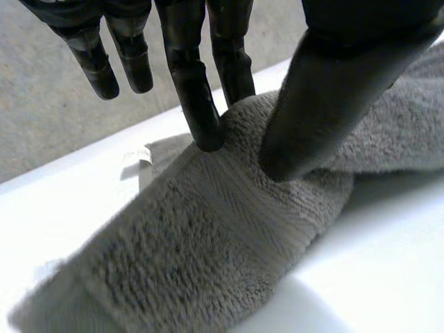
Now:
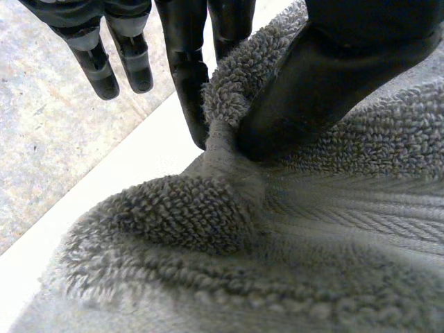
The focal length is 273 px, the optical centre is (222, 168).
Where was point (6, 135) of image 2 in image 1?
[47, 88]
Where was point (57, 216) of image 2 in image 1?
[61, 164]
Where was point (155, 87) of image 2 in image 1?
hidden
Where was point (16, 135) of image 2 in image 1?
[54, 91]
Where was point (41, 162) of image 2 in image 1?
[65, 119]
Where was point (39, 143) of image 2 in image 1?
[69, 103]
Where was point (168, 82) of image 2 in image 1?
hidden
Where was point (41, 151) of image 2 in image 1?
[68, 110]
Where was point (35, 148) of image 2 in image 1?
[64, 105]
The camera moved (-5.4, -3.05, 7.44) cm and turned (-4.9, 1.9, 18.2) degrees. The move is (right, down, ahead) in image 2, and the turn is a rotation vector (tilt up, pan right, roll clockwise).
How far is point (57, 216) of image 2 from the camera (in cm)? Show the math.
In image 1: (61, 164)
Lens distortion: small
Without the rotation = (61, 164) rotated by (4.9, -1.9, -18.2) degrees = (52, 194)
Disparity in y = 194 - 216 = -22 px
Pixels from centre = 194 - 168 = 26 px
Depth = (focal length · move down - pixels from centre · move ahead) / disparity = (273 · (-3.05) - 26 · 7.44) / (-22) = (-832.65 - 193.44) / (-22) = -1026.09 / (-22) = 46.6 cm
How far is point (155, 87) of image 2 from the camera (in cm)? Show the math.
In image 1: hidden, so can't triangulate
Depth ≈ 64.1 cm
